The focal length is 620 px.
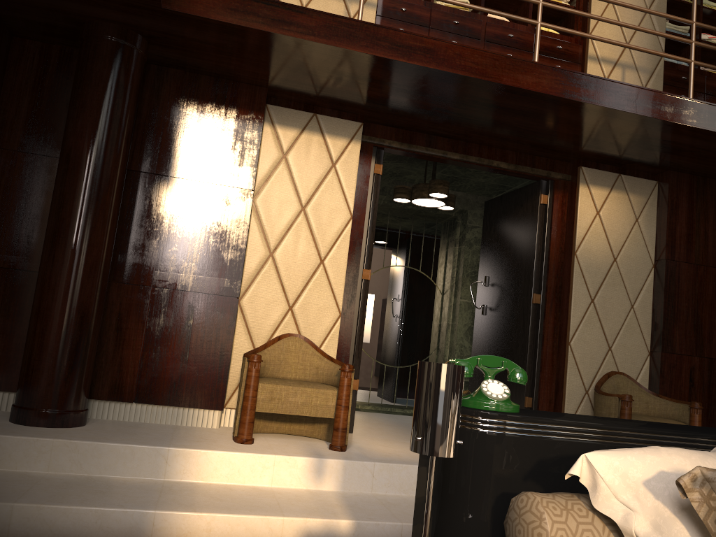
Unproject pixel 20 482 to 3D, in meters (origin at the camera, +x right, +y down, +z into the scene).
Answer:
(-1.27, 0.80, 2.33)

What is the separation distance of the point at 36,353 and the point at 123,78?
1.37 metres

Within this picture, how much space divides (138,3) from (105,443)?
194cm

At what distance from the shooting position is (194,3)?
2855 millimetres

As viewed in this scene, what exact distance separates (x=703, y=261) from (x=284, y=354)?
2.87 metres

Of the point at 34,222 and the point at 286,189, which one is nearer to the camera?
the point at 34,222

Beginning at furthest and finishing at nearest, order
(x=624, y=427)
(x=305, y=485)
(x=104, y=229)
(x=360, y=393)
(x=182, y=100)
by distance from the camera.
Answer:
(x=360, y=393)
(x=182, y=100)
(x=104, y=229)
(x=305, y=485)
(x=624, y=427)

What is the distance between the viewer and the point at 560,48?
4.24 m

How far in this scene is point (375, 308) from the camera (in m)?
5.66

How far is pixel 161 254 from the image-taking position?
10.9 feet

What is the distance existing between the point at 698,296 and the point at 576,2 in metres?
2.20

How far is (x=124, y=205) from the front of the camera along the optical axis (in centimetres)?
331

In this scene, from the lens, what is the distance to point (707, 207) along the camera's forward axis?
4.20 m

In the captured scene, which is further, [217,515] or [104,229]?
[104,229]

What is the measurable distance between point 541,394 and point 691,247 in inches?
55.6

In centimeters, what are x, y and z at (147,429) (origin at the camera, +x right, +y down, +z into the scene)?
(-102, 79, 302)

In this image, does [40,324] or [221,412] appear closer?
[40,324]

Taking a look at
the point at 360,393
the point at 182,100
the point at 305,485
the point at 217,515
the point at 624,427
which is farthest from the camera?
the point at 360,393

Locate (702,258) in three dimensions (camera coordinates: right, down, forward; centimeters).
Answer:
(230, -7, 415)

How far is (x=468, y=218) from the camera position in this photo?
18.4ft

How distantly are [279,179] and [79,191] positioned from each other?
112 centimetres

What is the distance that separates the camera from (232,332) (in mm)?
3373

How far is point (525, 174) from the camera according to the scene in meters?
4.15
